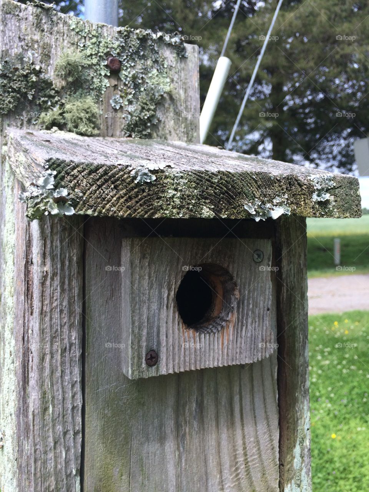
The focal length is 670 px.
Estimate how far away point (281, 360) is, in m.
0.432
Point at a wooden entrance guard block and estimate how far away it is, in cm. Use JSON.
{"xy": [220, 317], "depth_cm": 39.7}
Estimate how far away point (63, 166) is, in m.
0.316
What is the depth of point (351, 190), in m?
0.375
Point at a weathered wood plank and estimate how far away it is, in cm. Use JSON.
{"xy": [178, 179], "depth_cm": 33.3}
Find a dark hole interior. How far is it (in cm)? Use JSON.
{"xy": [193, 298], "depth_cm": 45.9}
